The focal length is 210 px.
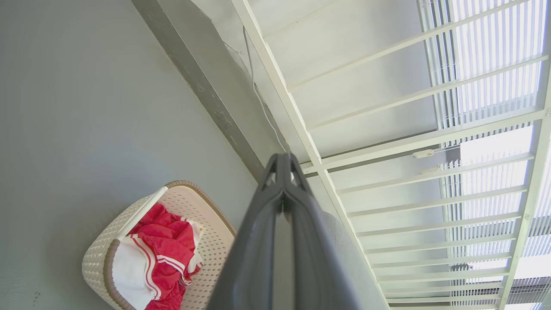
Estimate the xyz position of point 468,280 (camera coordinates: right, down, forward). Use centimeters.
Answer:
(120.2, 82.6, 120.3)

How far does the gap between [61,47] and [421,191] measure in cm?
139.2

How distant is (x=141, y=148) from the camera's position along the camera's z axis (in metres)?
0.487

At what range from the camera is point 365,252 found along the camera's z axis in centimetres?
128.0

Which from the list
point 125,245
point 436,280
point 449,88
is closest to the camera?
point 125,245

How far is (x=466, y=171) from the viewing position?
2.824 ft

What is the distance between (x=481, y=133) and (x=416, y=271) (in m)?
0.990

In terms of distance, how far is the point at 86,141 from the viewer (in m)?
0.390

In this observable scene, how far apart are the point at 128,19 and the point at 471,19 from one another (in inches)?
40.71

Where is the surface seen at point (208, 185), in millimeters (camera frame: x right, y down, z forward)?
(-203, 118, 645)

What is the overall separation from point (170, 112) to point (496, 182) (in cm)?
133.7

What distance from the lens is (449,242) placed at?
109.5 cm

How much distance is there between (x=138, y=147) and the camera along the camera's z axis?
1.583ft

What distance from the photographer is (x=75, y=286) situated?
318 millimetres

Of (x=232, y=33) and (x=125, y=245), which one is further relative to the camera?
(x=232, y=33)

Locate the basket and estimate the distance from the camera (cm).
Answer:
(97, 263), 28.1 cm

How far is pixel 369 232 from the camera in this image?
1.178 m

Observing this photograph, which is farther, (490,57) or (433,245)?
(433,245)
